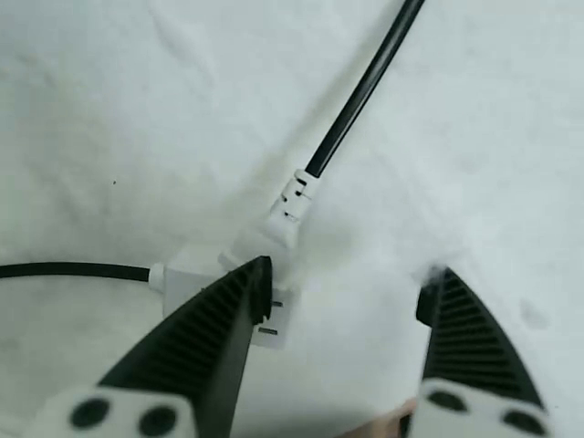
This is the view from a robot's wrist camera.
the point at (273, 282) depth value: 14 centimetres
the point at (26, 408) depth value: 20 centimetres
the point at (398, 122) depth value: 13 centimetres
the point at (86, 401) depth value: 7 centimetres
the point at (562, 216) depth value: 14 centimetres
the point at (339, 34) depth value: 12 centimetres
